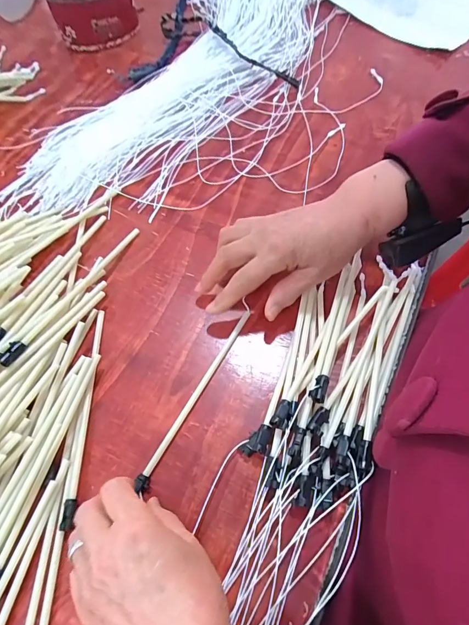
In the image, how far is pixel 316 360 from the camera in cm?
33.6

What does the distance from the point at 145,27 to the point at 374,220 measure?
1.800 ft

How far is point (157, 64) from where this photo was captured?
57.6 centimetres

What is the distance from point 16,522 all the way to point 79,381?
0.391 ft

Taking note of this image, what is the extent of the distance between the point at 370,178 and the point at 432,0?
23.20 inches

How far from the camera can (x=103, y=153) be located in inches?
19.02

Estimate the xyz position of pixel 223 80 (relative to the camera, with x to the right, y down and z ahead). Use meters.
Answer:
(-0.014, -0.320, 0.551)

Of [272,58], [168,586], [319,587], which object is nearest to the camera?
[168,586]

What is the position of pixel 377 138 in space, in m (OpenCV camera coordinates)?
(0.185, -0.222, 0.500)

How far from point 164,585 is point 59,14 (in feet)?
2.417

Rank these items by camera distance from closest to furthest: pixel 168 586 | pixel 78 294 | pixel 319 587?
pixel 168 586
pixel 319 587
pixel 78 294

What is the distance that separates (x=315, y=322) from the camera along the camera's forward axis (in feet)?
1.195

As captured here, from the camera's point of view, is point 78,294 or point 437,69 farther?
point 437,69

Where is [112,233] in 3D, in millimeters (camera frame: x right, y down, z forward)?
(-139, -88, 440)

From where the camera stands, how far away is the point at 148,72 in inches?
22.61

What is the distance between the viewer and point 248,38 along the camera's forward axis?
0.588 m

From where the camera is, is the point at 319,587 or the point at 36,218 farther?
the point at 36,218

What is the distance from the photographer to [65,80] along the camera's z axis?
592 millimetres

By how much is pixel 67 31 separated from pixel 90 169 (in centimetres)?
28.5

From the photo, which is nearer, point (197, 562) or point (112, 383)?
point (197, 562)

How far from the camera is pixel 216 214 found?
445 millimetres

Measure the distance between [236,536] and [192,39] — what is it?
0.691m

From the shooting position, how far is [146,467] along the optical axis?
0.304m
